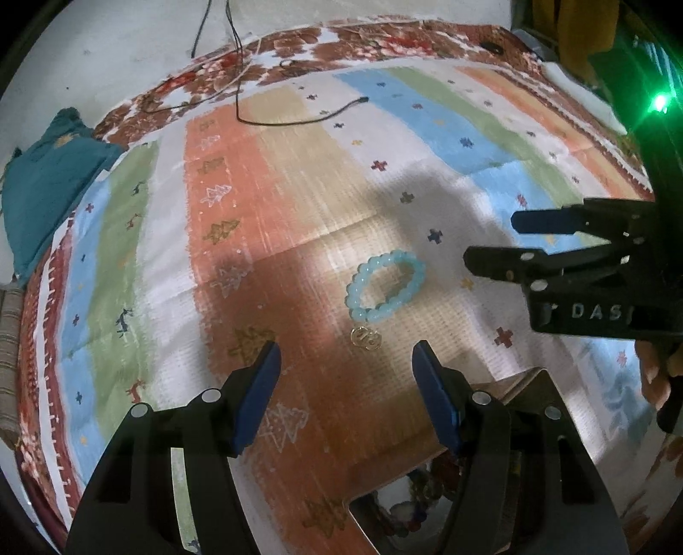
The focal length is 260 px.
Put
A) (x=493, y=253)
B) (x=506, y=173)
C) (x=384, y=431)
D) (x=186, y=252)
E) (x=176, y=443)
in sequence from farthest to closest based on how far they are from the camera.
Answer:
(x=506, y=173), (x=186, y=252), (x=384, y=431), (x=493, y=253), (x=176, y=443)

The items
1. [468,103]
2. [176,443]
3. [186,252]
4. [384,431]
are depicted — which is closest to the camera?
[176,443]

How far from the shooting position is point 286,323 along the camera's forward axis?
0.676 ft

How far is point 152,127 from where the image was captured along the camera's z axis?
1.322 feet

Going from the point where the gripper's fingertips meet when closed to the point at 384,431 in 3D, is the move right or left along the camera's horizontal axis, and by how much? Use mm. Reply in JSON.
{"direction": "right", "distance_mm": 28}

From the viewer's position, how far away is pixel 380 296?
0.215 meters

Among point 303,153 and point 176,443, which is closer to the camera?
point 176,443

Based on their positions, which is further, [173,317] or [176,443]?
[173,317]

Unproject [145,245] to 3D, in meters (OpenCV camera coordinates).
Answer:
(-0.243, -0.044, 0.249)

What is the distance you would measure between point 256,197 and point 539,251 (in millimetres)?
272

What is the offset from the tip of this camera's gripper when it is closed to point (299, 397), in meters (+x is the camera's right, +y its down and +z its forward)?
(-0.034, 0.050, 0.047)

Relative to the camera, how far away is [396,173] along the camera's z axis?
27.7 centimetres

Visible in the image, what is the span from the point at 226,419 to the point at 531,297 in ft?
0.371

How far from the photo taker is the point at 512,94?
0.426m

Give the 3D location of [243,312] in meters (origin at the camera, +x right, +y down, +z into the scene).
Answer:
(-0.088, 0.026, 0.211)

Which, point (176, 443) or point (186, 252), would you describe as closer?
point (176, 443)

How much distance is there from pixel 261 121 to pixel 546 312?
43.4 centimetres

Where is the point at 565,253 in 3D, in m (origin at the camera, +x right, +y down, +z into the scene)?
(0.095, -0.012, 0.084)

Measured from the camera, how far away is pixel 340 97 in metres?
0.372

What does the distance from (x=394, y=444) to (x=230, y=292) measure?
0.185m

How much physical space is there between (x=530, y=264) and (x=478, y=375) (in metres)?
0.122

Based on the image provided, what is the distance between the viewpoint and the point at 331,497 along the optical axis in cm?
14.1

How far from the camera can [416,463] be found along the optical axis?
10.5cm

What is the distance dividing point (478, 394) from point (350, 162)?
0.284 meters

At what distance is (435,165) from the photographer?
282mm

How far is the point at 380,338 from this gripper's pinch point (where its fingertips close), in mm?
73

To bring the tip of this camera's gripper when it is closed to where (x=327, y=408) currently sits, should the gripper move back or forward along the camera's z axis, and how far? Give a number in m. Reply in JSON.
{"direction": "forward", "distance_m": 0.044}
